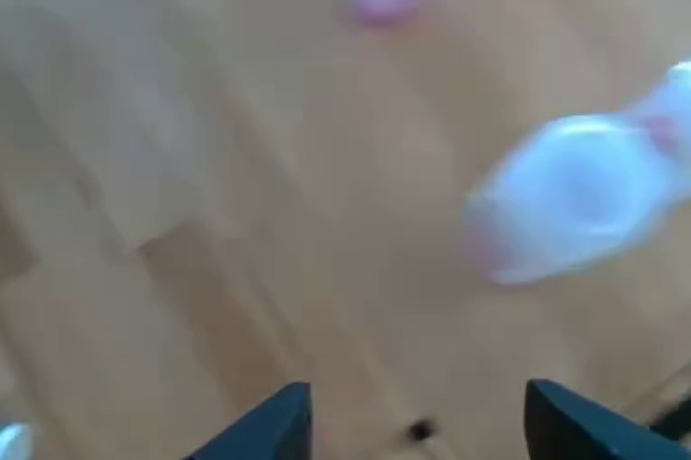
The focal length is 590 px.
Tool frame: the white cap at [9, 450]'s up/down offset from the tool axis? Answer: Down: 113 mm
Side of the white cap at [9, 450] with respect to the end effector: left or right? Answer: Left
